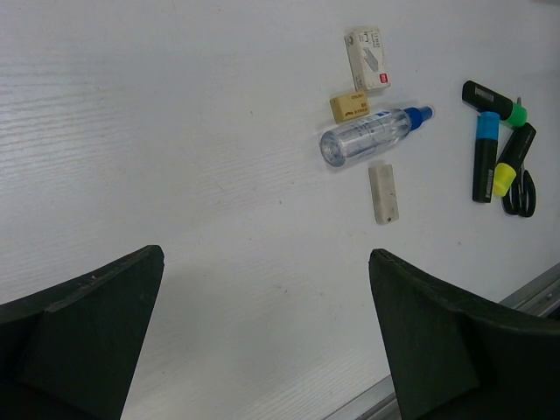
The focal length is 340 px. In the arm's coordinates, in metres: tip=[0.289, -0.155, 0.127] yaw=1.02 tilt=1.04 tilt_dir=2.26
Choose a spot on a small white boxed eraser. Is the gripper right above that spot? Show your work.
Small white boxed eraser: pixel (367, 59)
Going straight down, the gripper lands at: (193, 247)
Gap right in the picture ≈ 0.148 m
Gap up in the picture ≈ 0.168 m
Picture right, in the arm's axes = (cos(yaw), sin(yaw)) = (cos(1.02), sin(1.02)) = (0.523, 0.852)
Picture up, in the arm's axes = (-sin(yaw), cos(yaw)) = (-0.852, 0.523)
Move = gap right × picture right + gap up × picture up = 0.148 × (0.523, 0.852) + 0.168 × (-0.852, 0.523) = (-0.066, 0.214) m
New position = tip + move = (0.289, -0.155) + (-0.066, 0.214) = (0.223, 0.059) m
Distance to move = √((-0.066)² + 0.214²) = 0.224 m
Lined up (within 0.02 m)? 0.224 ≥ 0.02, so no
